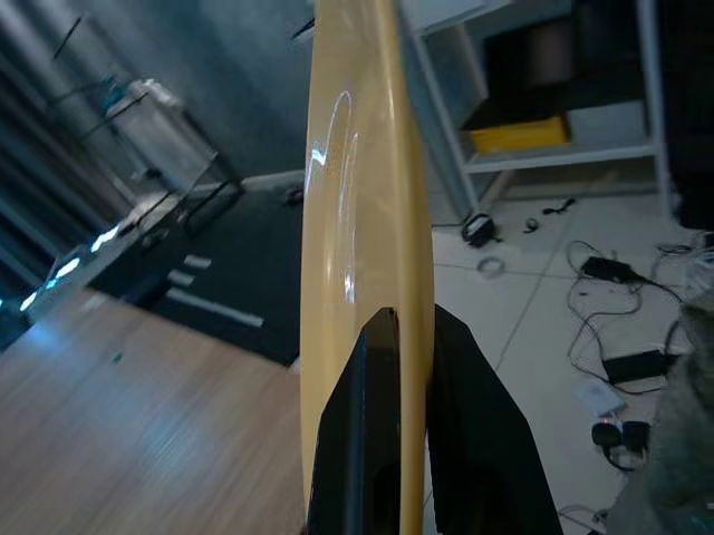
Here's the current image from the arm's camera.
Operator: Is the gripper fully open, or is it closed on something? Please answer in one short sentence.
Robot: The gripper is closed on an object.
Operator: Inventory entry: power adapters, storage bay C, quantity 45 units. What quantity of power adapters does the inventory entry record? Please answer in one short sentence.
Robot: The inventory entry records 45 units.
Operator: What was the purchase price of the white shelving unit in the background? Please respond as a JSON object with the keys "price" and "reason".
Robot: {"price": null, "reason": "The purchase price cannot be determined from the photo."}
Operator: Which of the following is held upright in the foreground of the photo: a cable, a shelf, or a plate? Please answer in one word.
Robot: Plate
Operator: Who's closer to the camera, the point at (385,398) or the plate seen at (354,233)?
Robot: the point at (385,398)
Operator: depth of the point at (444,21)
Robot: 122.1 centimeters
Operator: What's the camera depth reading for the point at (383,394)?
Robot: 7.2 centimeters
